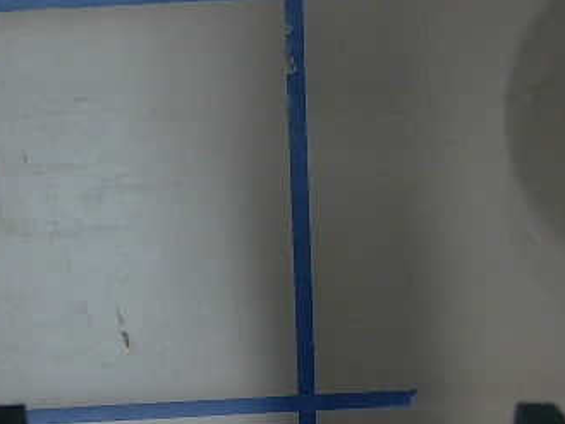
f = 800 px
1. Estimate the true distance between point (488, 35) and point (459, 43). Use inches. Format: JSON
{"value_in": 0.6}
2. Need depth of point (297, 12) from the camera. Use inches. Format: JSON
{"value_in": 16.7}
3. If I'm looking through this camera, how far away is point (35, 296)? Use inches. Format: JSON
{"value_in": 17.6}
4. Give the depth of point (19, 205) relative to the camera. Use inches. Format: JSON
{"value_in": 17.1}
